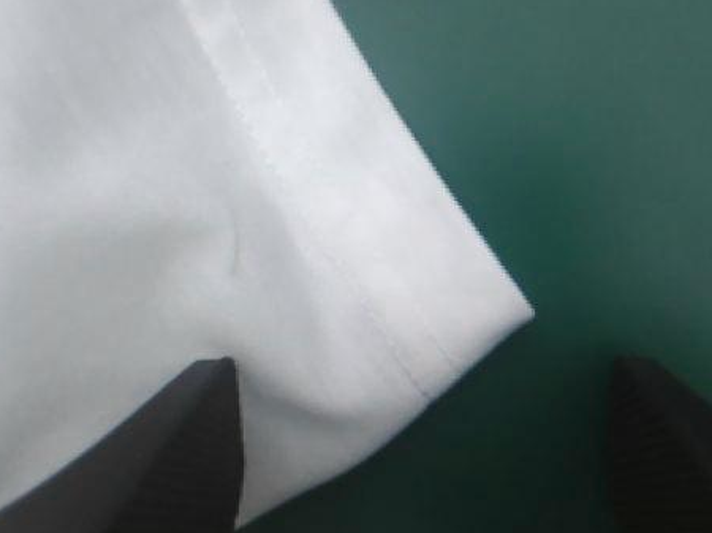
Operator: How far does the point at 617,247 lie from the point of view of this shot? (Unit: inches) Answer in a sentence.
Robot: The point at 617,247 lies at roughly 5.1 inches from the camera.
Operator: Give me the range from the camera to the point at 78,146. (Unit: inches) Answer in a sentence.
Robot: Along the camera's viewing axis, the point at 78,146 is 4.4 inches out.
Operator: depth from camera for the point at 89,119
(Unit: inches) Answer in a sentence.
Robot: In this image, the depth of the point at 89,119 is roughly 4.5 inches.
Operator: depth from camera for the point at 671,350
(Unit: inches) Answer in a sentence.
Robot: As far as I can tell, the point at 671,350 is 5.1 inches from the camera.
Operator: The point at 589,405 and the point at 89,119: distance? (Unit: inches) Reply in plain English.
Robot: Straight-line distance, the point at 589,405 to the point at 89,119: 3.6 inches.
Operator: Distance between the point at 617,247 and the point at 671,350 please
(Unit: inches) Answer in a sentence.
Robot: From the point at 617,247 to the point at 671,350 it is 0.8 inches.
Operator: What's the straight distance from the point at 473,350 over to the point at 261,451? (Unit: inches) Answer in a sentence.
Robot: The vector from the point at 473,350 to the point at 261,451 has a length of 1.5 inches.
